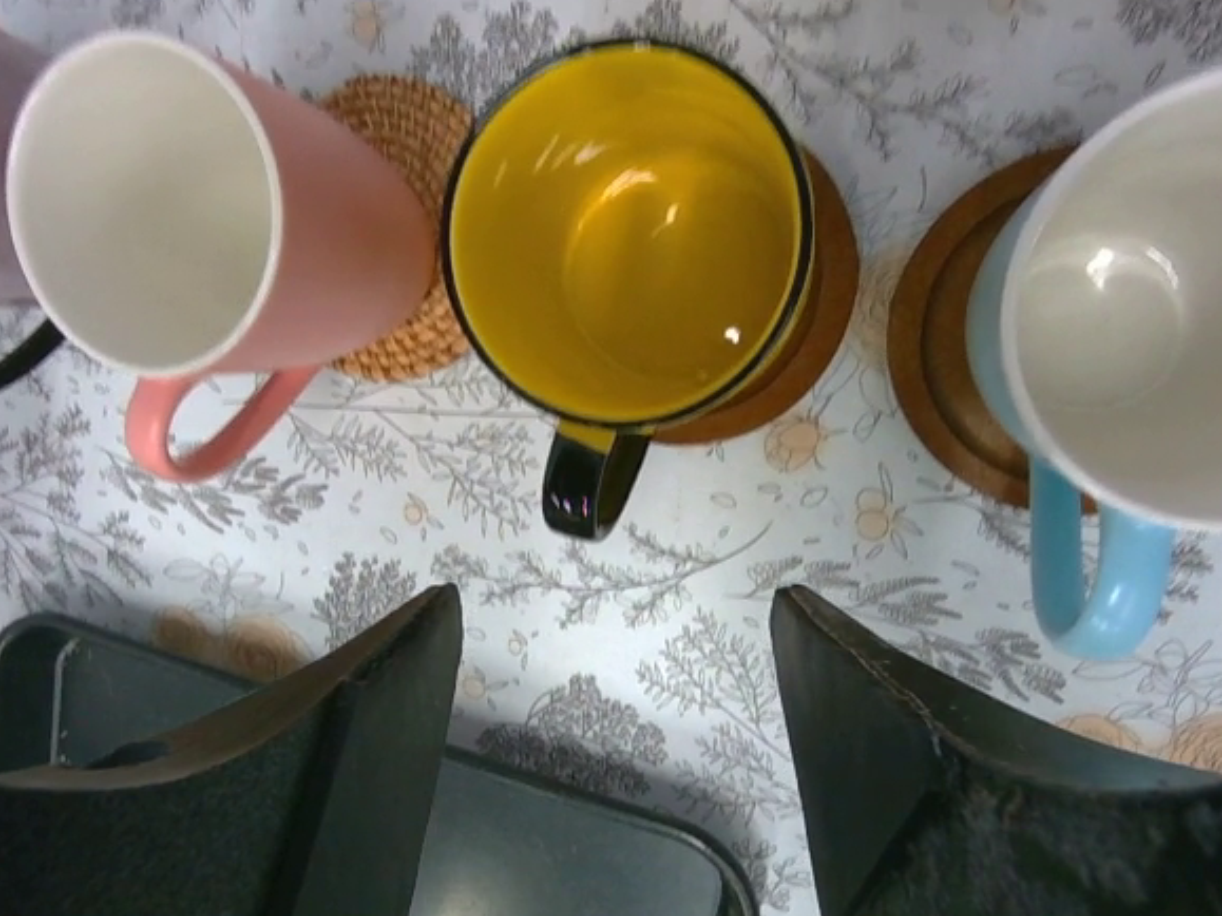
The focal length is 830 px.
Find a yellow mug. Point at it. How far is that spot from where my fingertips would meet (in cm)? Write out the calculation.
Where the fingertips would meet: pixel (615, 604), depth ≈ 14.9 cm
Yellow mug: pixel (629, 229), depth ≈ 27.0 cm
Ahead = object depth − fingertip depth = 27.0 − 14.9 = 12.1 cm
Right of the fingertips ≈ 0.4 cm
Down from the fingertips ≈ -10.8 cm
Total distance = √(ahead² + right² + down²) = √(12.1² + 0.4² + (-10.8)²) = 16.2 cm
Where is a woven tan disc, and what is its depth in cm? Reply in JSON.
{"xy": [412, 134], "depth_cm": 28.8}
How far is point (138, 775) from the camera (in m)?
0.06
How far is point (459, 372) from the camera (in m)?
0.30
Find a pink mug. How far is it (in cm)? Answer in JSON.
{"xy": [148, 207], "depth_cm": 23.4}
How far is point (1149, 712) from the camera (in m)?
0.27
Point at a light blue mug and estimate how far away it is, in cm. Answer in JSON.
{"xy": [1161, 302], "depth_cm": 23.3}
